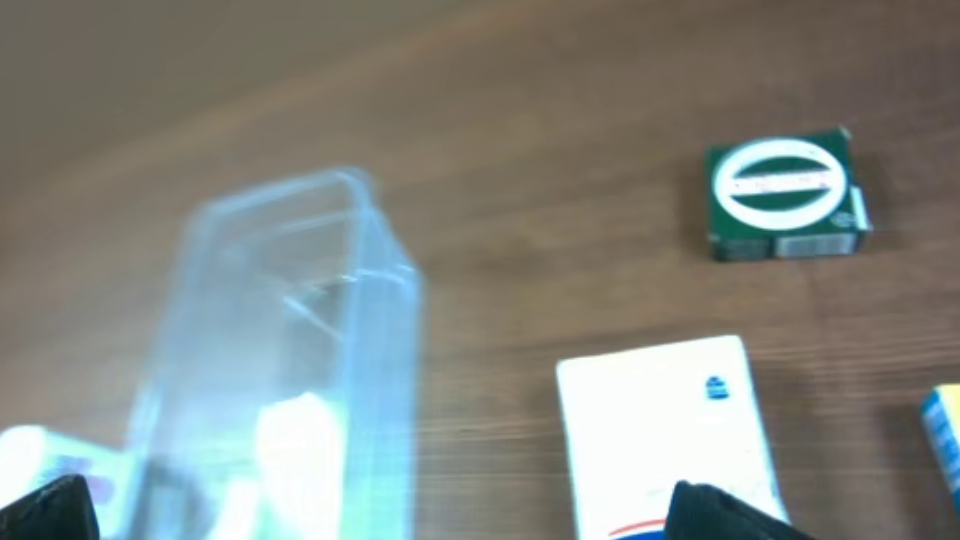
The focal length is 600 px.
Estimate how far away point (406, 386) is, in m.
0.38
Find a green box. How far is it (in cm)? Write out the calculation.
Pixel: (789, 214)
Endpoints: (777, 138), (793, 257)
Apparent span = sqrt((793 - 777)^2 + (257 - 138)^2) = 120 px
Actual span ≈ 6.6 cm
Depth = focal length * actual span / apparent span = 600 * 6.6 / 120 = 33.0 cm
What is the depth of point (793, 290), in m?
0.31
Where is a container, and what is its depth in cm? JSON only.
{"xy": [273, 437], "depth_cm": 40.9}
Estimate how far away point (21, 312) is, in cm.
64.0
